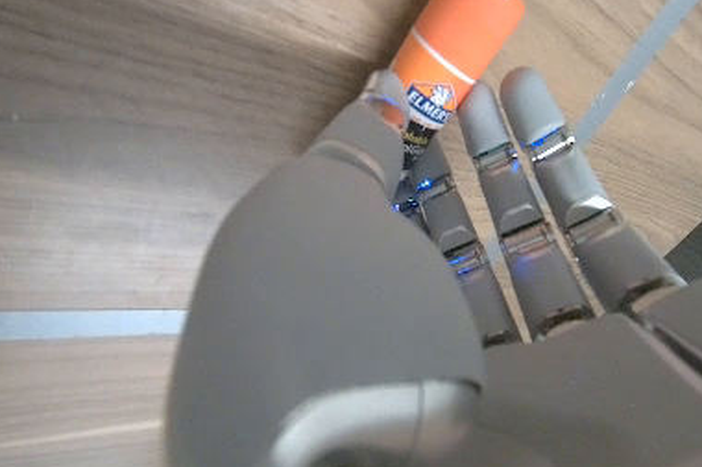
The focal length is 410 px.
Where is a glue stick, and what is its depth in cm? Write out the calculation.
Pixel: (472, 13)
Opposite edges: (405, 39), (471, 86)
Span in the image = √((471 - 405)² + (86 - 39)²) = 81 px
True span ≈ 2.5 cm
Distance from the camera = focal length × true span / span in the image = 410 × 2.5 / 81 = 12.7 cm
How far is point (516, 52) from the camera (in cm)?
17.7
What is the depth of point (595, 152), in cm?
24.5
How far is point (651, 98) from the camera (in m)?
0.23
